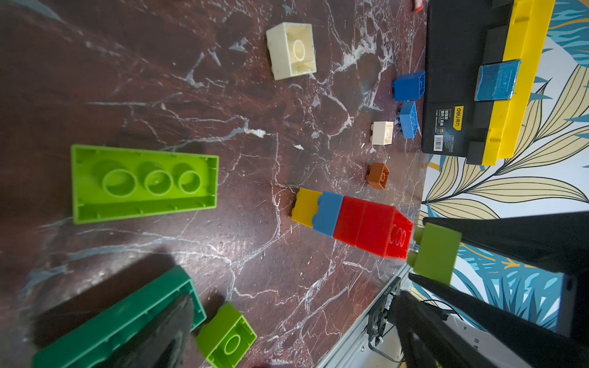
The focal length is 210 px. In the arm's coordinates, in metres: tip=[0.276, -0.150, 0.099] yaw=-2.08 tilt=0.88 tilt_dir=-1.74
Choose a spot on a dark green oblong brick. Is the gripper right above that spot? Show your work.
Dark green oblong brick: pixel (121, 318)
Going straight down, the gripper lands at: (207, 241)
Error right in the image ≈ -0.054 m
Error up in the image ≈ -0.012 m
Image right, in the arm's axes = (cos(yaw), sin(yaw)) = (cos(-2.08), sin(-2.08)) = (-0.487, -0.873)
Image up, in the arm's axes = (-sin(yaw), cos(yaw)) = (0.873, -0.487)
Move = error right × image right + error up × image up = -0.054 × (-0.487, -0.873) + (-0.012) × (0.873, -0.487) = (0.016, 0.053) m
Goal = tip + move = (0.276, -0.150) + (0.016, 0.053) = (0.292, -0.097) m
Distance to move = √(0.016² + 0.053²) = 0.055 m
Lined up (within 0.02 m)? 0.055 ≥ 0.02, so no
